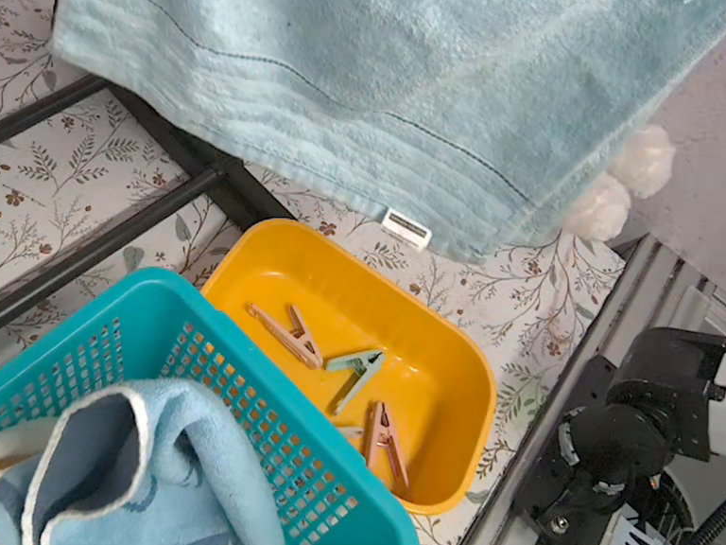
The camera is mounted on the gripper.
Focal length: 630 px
Say the depth of the point at (437,132). [m] -> 0.39 m.
Say the depth of the point at (128,11). [m] -> 0.37 m.
Say the depth of the point at (662,530). [m] -> 0.59 m.
Say the depth of the point at (643,31). [m] -> 0.33 m.
Say the depth of the point at (617,219). [m] -> 0.70 m.
Say the depth of the point at (108,61). [m] -> 0.39 m.
depth from camera for the point at (63,86)
[m] -> 0.62 m.
